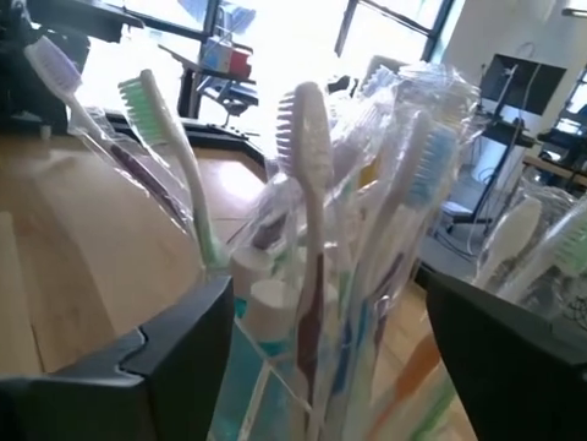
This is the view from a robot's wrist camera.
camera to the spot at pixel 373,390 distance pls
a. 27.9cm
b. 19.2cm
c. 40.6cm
a. 27.9cm
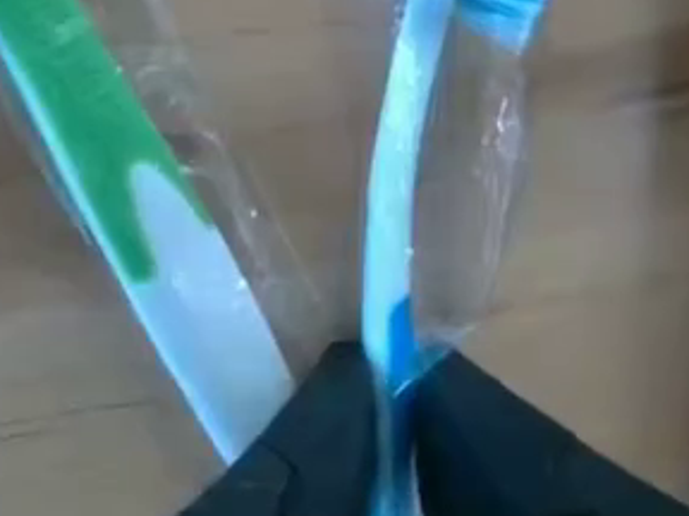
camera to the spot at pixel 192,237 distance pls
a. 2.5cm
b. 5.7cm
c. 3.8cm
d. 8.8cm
d. 8.8cm
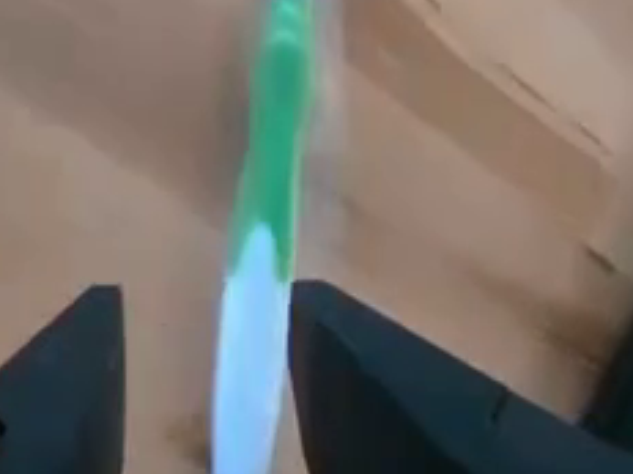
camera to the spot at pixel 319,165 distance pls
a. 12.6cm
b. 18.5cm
b. 18.5cm
